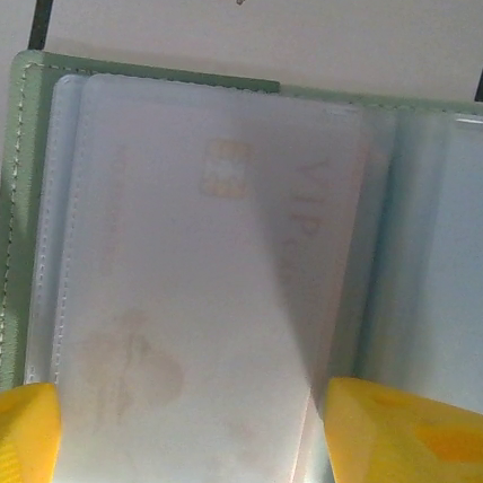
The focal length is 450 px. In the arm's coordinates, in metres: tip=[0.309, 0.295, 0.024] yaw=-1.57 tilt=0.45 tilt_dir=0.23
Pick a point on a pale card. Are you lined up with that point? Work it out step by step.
Pale card: pixel (203, 258)
Going straight down, the gripper lands at: (190, 405)
Gap right in the image ≈ 0.003 m
Gap up in the image ≈ 0.030 m
Image right, in the arm's axes = (cos(yaw), sin(yaw)) = (cos(-1.57), sin(-1.57)) = (0.001, -1.000)
Image up, in the arm's axes = (-sin(yaw), cos(yaw)) = (1.000, 0.001)
Move = gap right · image right + gap up · image up = 0.003 · (0.001, -1.000) + 0.030 · (1.000, 0.001) = (0.030, -0.003) m
Target = tip + move = (0.309, 0.295) + (0.030, -0.003) = (0.339, 0.292) m
Distance to move = √(0.030² + (-0.003)²) = 0.030 m
Lined up (within 0.02 m)? 0.030 ≥ 0.02, so no
